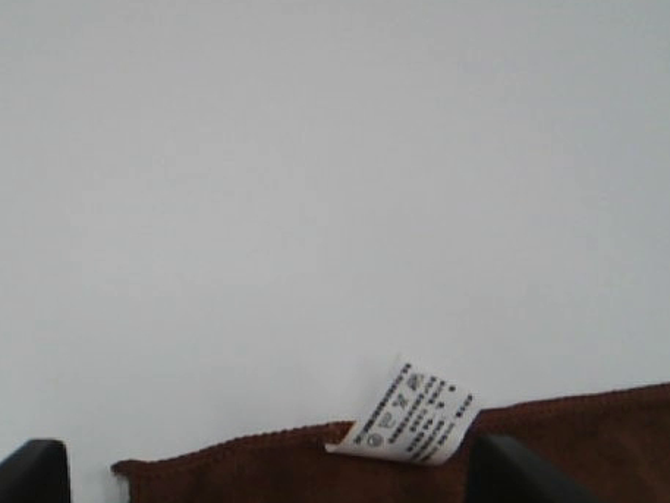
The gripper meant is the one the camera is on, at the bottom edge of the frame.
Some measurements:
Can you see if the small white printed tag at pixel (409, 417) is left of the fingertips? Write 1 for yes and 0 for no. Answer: 0
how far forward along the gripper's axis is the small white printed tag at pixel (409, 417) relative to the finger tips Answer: 2.6 in.
